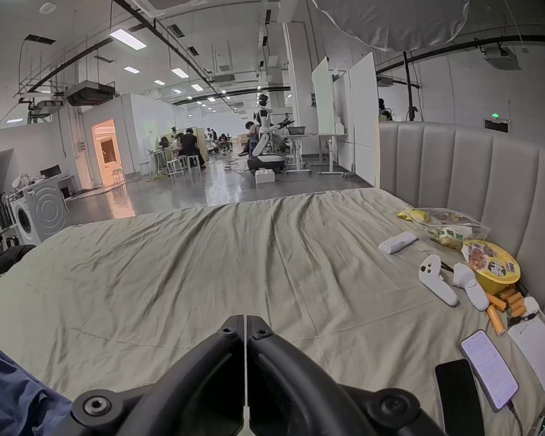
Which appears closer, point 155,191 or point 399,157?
point 399,157

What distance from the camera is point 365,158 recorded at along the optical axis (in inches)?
113.29

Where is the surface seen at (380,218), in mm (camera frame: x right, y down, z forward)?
(396, -2, 724)

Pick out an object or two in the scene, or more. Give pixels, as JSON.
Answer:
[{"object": "padded headboard", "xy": [495, 187]}, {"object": "snack bowl", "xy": [490, 265]}]

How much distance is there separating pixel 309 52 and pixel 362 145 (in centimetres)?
395.3

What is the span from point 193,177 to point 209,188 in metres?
1.461

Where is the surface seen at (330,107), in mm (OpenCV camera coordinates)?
(1071, -1977, 3451)

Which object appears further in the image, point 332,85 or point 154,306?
point 332,85

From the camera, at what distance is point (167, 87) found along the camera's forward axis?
20.127 feet

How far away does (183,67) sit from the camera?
5.739m

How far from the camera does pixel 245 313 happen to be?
37.7 centimetres

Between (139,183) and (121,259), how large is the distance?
564.6 cm

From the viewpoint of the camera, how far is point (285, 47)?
538.9cm

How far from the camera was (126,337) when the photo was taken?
0.298 meters

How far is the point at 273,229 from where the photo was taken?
71.1 cm

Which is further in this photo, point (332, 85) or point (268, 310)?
point (332, 85)

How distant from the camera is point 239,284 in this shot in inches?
17.99

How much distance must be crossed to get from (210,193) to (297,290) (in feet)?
10.436
